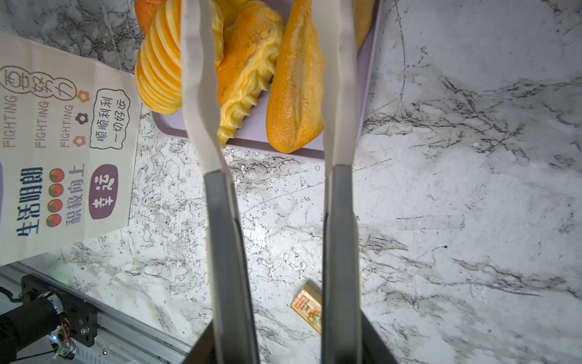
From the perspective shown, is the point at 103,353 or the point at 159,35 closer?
the point at 159,35

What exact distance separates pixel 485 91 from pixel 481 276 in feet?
0.519

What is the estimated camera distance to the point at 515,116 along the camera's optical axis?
0.193 metres

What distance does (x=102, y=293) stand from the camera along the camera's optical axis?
0.392 m

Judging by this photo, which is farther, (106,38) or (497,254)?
(106,38)

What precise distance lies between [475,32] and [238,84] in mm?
215

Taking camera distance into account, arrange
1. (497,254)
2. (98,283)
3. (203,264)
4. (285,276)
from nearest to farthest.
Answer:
(497,254) → (285,276) → (203,264) → (98,283)

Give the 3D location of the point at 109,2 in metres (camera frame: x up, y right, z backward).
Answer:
(0.238, -0.257, -0.317)

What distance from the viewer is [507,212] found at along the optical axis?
0.203 m

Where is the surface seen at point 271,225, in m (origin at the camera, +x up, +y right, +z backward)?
(-0.049, -0.023, -0.277)

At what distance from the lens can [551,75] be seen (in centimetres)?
18.3

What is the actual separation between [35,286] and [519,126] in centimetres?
76.7

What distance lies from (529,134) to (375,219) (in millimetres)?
143

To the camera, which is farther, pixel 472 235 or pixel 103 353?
pixel 103 353

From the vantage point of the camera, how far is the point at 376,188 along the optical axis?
23.5 centimetres

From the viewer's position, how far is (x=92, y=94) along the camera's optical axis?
26.9 cm

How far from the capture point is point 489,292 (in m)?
0.214

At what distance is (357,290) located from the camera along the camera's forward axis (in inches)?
2.75

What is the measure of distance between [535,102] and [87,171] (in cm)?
46.2

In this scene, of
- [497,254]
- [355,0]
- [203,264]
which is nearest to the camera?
[355,0]

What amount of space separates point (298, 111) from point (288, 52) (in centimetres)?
4.5

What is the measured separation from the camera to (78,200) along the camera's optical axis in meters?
0.275

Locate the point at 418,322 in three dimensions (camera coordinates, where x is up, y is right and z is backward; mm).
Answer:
(-136, 131, -237)
